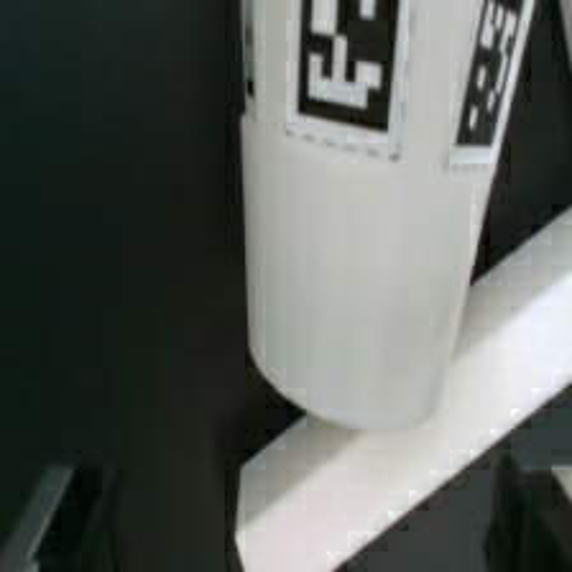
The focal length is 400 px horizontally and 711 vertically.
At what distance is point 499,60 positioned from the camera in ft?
0.296

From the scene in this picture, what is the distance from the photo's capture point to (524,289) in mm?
137

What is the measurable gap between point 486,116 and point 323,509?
0.080 m

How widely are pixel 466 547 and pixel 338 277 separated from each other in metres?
0.118

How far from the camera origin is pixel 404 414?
102mm

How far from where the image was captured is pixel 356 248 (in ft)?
0.299

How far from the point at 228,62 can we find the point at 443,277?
3.58 inches

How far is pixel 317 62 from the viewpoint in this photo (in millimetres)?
87

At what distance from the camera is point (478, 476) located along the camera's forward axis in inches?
6.61

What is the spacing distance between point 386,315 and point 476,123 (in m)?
0.031

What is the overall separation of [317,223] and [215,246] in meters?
0.070

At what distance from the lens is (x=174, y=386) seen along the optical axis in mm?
158

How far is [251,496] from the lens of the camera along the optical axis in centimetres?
13.9

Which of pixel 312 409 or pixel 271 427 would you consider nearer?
pixel 312 409

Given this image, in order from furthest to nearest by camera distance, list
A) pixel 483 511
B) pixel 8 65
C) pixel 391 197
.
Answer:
pixel 483 511
pixel 8 65
pixel 391 197

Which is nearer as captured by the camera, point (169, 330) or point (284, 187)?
point (284, 187)

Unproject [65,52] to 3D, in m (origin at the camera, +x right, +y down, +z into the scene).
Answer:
(-0.081, -0.047, 0.146)

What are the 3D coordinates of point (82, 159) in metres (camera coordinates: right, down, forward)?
(-0.076, -0.025, 0.149)

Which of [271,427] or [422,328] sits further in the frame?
[271,427]

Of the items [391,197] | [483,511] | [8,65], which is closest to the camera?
[391,197]

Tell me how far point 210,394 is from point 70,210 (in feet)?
0.213

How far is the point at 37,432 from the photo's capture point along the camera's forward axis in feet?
0.515

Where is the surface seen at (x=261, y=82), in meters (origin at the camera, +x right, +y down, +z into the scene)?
(-0.007, -0.027, 0.097)
